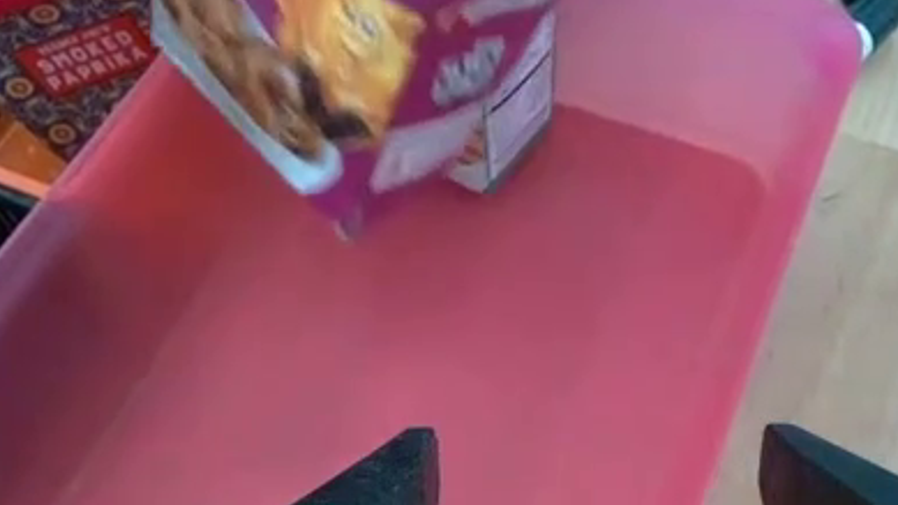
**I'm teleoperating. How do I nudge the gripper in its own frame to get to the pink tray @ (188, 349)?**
Left: 12.3cm, then down: 3.8cm, then forward: 13.2cm

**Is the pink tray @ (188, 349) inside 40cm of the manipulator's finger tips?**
Yes

